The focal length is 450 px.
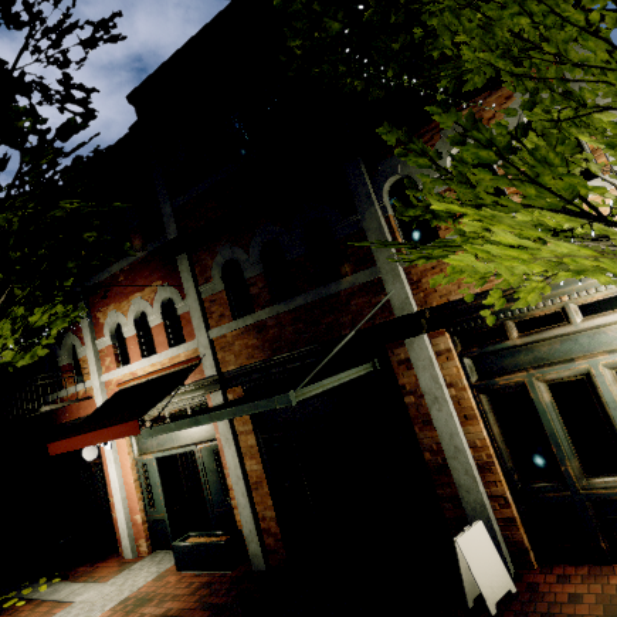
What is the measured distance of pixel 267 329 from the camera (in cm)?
826

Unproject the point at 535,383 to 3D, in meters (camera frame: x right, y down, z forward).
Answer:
(2.85, 0.91, 6.37)

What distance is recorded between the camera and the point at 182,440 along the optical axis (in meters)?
10.3

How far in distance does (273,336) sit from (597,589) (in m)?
5.17

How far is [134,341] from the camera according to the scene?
1071 centimetres

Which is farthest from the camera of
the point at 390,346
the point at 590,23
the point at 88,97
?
the point at 88,97

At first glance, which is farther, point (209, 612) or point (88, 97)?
point (88, 97)

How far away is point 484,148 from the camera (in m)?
2.06

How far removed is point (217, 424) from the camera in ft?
28.7

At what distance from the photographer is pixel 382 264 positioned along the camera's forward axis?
689 centimetres

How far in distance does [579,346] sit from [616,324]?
47 cm

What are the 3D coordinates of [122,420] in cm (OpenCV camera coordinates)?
(-347, 204, 831)

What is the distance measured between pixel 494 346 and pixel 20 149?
6774mm

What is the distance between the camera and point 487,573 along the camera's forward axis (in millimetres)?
5888

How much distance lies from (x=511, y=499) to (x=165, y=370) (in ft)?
22.8

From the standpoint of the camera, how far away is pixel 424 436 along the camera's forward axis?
703 centimetres

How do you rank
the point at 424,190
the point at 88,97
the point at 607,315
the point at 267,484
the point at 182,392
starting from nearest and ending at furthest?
the point at 424,190
the point at 607,315
the point at 267,484
the point at 182,392
the point at 88,97

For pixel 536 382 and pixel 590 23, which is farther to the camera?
pixel 536 382

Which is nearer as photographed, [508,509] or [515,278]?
[515,278]

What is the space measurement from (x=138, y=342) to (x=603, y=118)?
10.0 m

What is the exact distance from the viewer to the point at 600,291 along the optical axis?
590 cm

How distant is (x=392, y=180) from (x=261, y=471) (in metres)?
5.53

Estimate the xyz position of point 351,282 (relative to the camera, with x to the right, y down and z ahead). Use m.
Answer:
(0.63, -0.45, 7.34)
